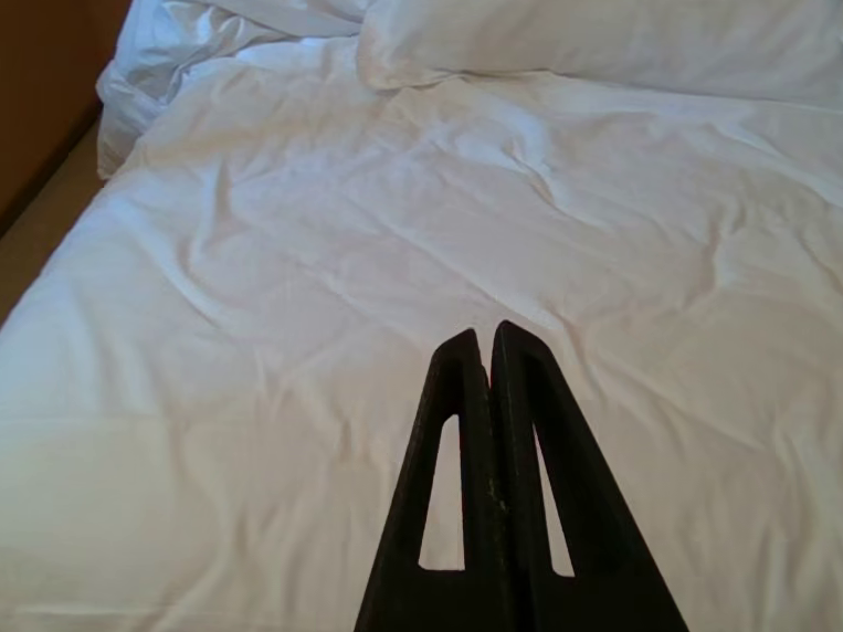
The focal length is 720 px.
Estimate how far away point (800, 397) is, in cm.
56.2
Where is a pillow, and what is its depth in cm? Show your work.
Pixel: (704, 34)
Edge pixels: (365, 20), (839, 43)
Size in the image = sqrt((839 - 365)**2 + (43 - 20)**2) = 475 px
Physical size ~ 64.8 cm
Distance = focal length * physical size / size in the image = 720 * 64.8 / 475 = 98.2 cm
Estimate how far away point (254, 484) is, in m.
0.516
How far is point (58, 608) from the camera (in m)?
0.480
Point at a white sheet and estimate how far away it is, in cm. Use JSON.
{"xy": [822, 299], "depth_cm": 65.3}
